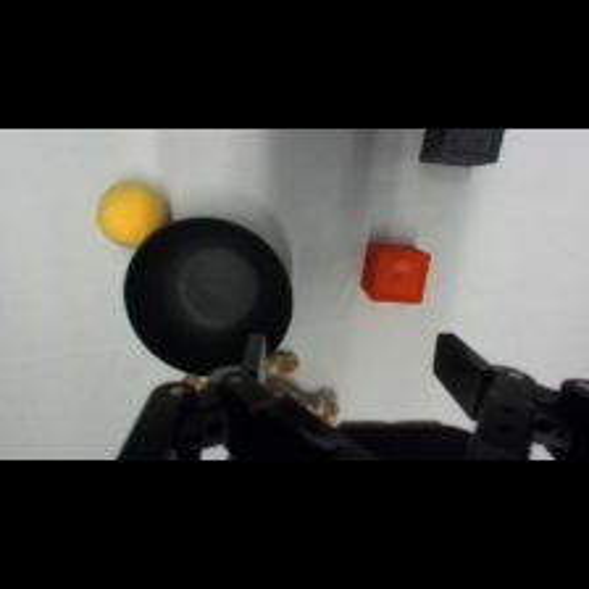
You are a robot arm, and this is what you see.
Q: checking depth order, the bowl or the grey cube at <461, 145> nearer the camera?
A: grey cube
Q: check: width of the yellow ball < 3 cm?
A: nope
Q: What distance separates the red cube at <395, 272> from the camera? (Unit: centimeters)
A: 33.4
